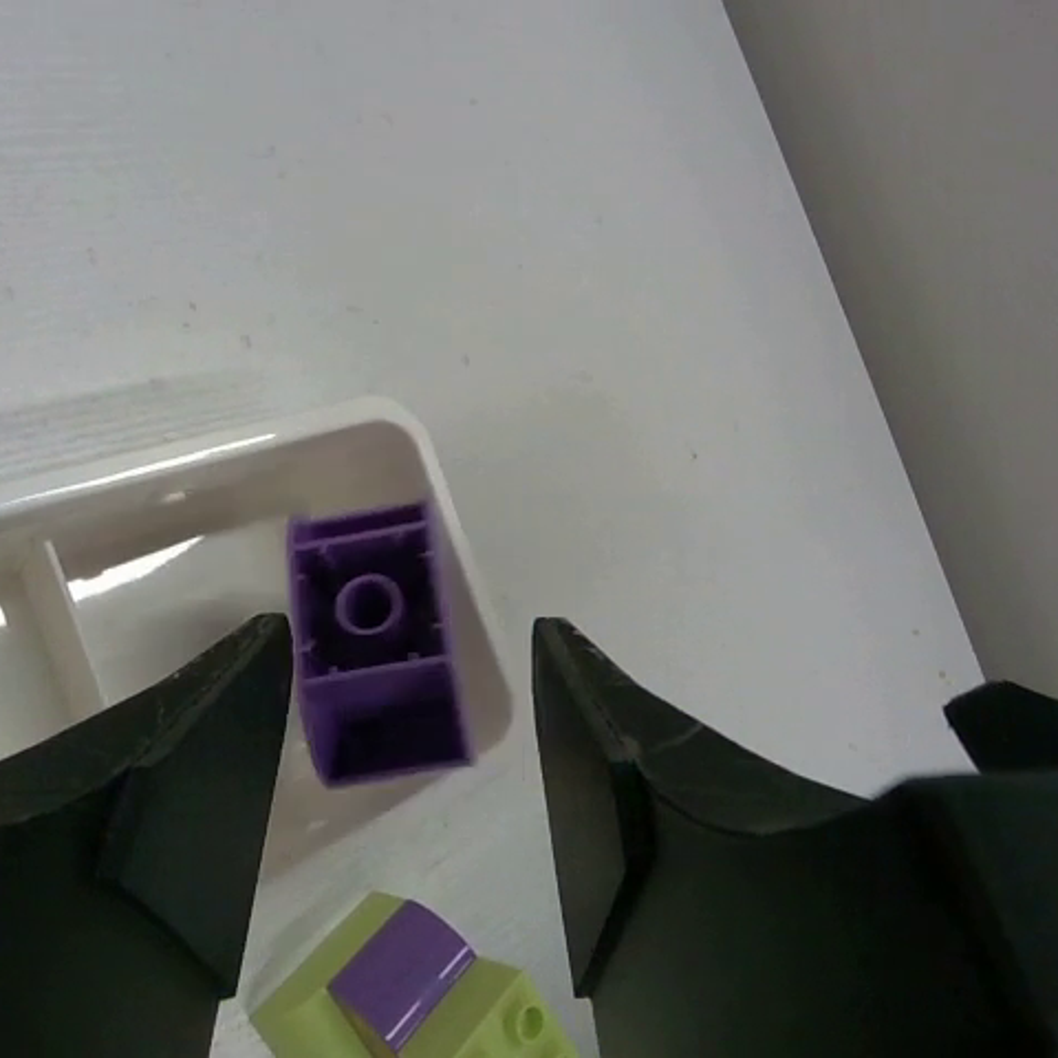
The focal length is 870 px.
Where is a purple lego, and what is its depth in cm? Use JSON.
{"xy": [411, 964], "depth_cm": 22.0}
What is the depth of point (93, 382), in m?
0.237
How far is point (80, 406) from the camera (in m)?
0.233
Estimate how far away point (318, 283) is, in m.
0.286
